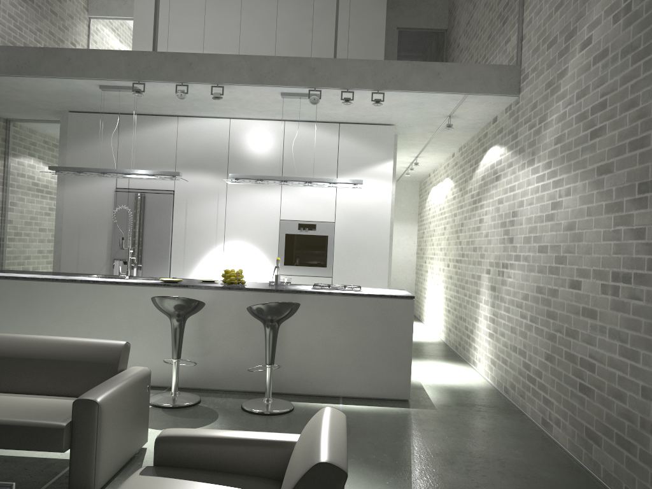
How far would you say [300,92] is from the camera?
591 cm

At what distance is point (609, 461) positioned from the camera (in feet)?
11.4

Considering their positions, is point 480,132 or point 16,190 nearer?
point 480,132

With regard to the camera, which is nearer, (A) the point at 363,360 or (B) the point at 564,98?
(B) the point at 564,98

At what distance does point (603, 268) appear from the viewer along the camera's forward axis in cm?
365

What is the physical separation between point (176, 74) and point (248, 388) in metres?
3.21

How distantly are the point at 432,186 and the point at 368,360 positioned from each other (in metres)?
6.38

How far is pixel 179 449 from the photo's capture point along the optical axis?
2.44m

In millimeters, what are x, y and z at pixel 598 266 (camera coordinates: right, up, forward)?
(1800, -145, 3734)

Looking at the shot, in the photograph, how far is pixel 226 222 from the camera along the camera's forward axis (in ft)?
23.6

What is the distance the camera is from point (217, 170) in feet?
23.7

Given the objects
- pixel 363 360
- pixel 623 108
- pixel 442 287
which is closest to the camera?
pixel 623 108

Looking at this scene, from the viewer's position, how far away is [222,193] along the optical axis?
23.7ft

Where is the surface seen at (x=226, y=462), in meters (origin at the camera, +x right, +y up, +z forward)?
(-0.43, -0.94, 2.44)

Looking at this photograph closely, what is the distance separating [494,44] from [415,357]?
13.2 ft

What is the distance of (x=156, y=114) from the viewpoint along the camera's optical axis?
7278 mm

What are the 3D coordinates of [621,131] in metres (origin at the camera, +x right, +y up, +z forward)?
(1.83, 0.70, 3.51)

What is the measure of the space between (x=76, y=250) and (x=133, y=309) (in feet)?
8.05

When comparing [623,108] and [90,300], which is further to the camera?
[90,300]

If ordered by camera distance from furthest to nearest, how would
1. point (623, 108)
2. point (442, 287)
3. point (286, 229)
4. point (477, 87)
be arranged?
point (442, 287) → point (286, 229) → point (477, 87) → point (623, 108)

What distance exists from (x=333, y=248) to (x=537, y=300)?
115 inches

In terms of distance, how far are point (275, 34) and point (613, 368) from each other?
771 cm

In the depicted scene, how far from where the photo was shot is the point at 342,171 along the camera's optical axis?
7172 millimetres
